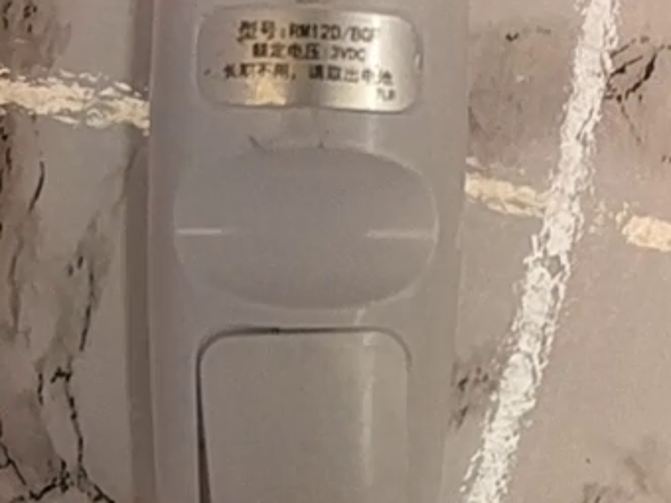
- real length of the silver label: 28 millimeters.
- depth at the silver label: 77 millimeters.
